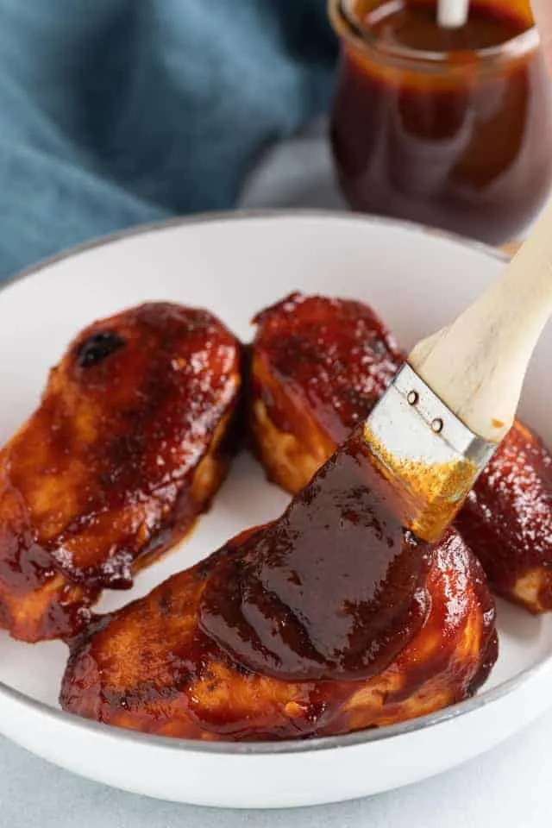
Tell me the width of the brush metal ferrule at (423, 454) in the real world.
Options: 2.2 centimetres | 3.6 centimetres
3.6 centimetres
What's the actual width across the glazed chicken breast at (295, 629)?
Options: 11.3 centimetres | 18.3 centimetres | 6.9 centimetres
6.9 centimetres
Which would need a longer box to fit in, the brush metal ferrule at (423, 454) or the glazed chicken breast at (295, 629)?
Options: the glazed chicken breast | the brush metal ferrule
the glazed chicken breast
